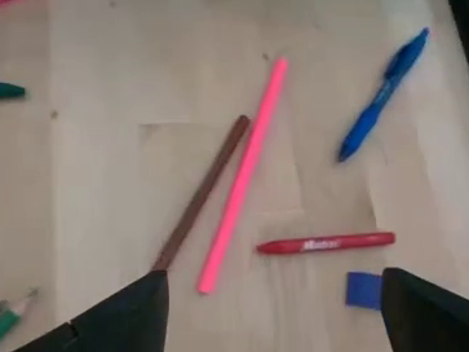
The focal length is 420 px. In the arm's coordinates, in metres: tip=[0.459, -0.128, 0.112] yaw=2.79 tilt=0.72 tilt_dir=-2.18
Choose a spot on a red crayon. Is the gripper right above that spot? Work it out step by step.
Red crayon: pixel (326, 243)
Spot straight below the gripper: (202, 322)
Error right in the picture ≈ 0.070 m
Error up in the picture ≈ 0.047 m
Picture right, in the arm's axes = (cos(yaw), sin(yaw)) = (cos(2.79), sin(2.79)) = (-0.939, 0.344)
Picture up, in the arm's axes = (-sin(yaw), cos(yaw)) = (-0.344, -0.939)
Move = error right * picture right + error up * picture up = 0.070 * (-0.939, 0.344) + 0.047 * (-0.344, -0.939) = (-0.082, -0.020) m
New position = tip + move = (0.459, -0.128) + (-0.082, -0.020) = (0.377, -0.148) m
Length of the move = sqrt((-0.082)^2 + (-0.020)^2) = 0.084 m
Lined up (within 0.02 m)? 0.084 >= 0.02, so no
